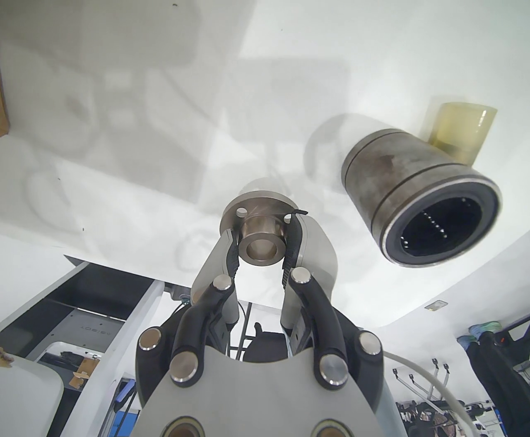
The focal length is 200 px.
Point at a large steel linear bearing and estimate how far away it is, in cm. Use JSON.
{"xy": [417, 194], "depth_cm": 7.6}
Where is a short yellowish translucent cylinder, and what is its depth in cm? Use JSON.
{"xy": [459, 130], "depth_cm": 10.6}
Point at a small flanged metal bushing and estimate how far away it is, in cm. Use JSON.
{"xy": [261, 232], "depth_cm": 11.7}
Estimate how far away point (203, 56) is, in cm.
10.3
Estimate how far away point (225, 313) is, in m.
0.084
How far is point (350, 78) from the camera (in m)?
0.106
